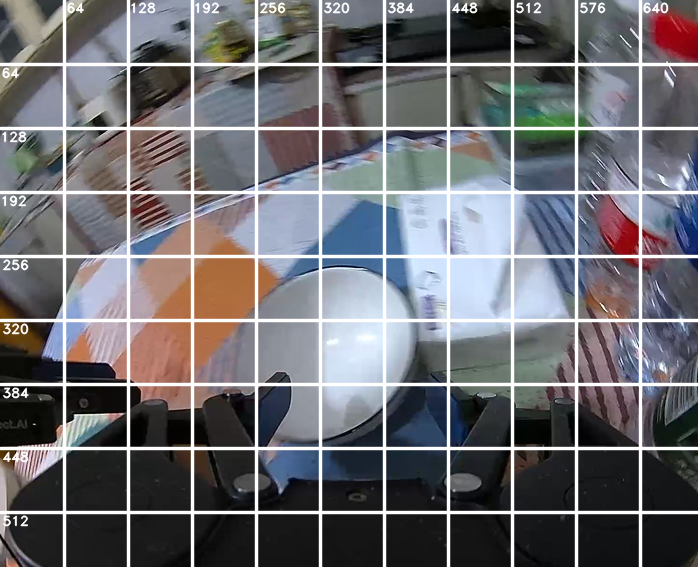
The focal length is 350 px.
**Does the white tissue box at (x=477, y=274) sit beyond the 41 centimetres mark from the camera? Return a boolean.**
false

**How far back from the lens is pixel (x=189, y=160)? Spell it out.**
one hundred fifteen centimetres

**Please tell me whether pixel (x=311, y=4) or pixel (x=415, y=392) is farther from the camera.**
pixel (x=311, y=4)

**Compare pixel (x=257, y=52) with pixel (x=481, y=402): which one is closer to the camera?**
pixel (x=481, y=402)

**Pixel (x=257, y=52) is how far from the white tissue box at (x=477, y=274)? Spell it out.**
one hundred thirty-one centimetres

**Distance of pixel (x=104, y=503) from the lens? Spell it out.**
four centimetres

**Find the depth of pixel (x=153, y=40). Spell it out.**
one hundred six centimetres

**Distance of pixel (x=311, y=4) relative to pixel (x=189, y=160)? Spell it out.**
seventy-seven centimetres

